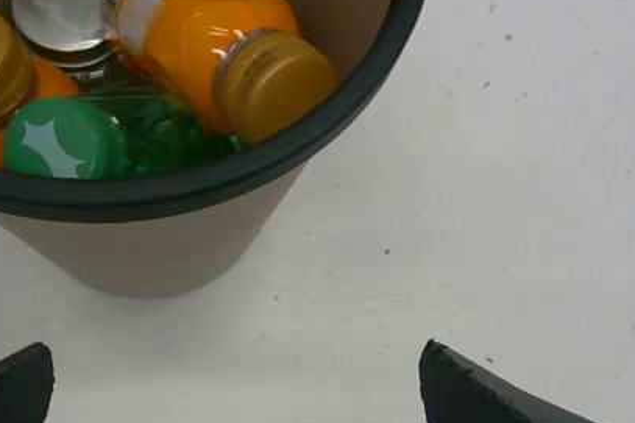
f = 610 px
1. In the camera image, does the green cap seen at column 60, row 138 fail to be on the gripper's right?
A: yes
B: no
A
2. Pulling the bin seen at column 156, row 236 to centre it in the picture: is the trailing edge its left or right side?
A: right
B: left
B
3. In a left-right flipped copy of this image, is the gripper to the right or left of the green cap seen at column 60, row 138?
A: left
B: right
A
4. Which side edge of the frame is the bin seen at column 156, row 236 closest to: left or right?
A: right
B: left
B
